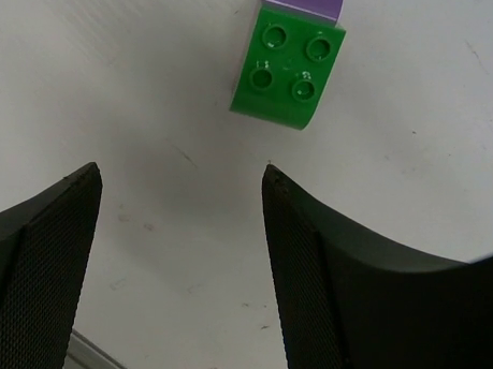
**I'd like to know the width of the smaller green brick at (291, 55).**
3.1 cm

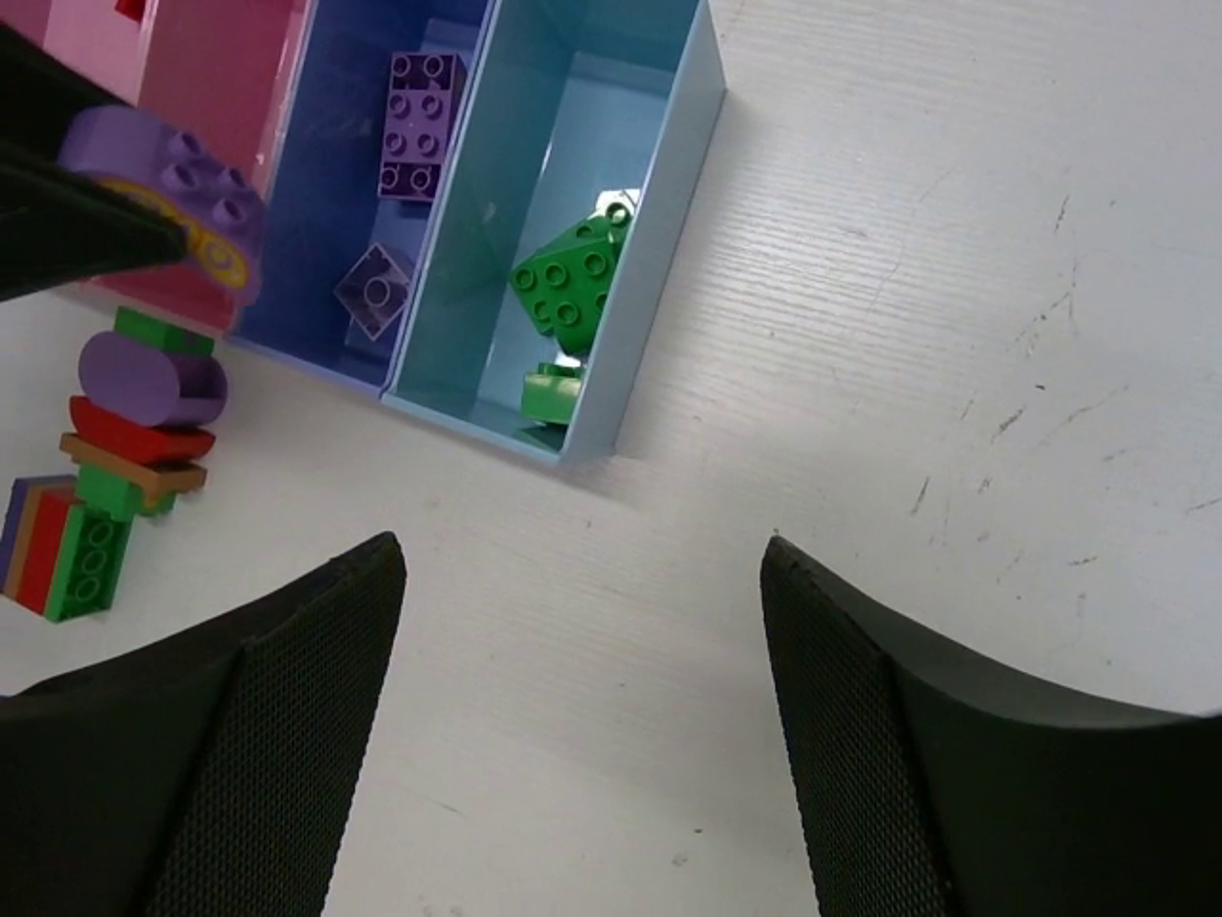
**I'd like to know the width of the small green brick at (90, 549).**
3.2 cm

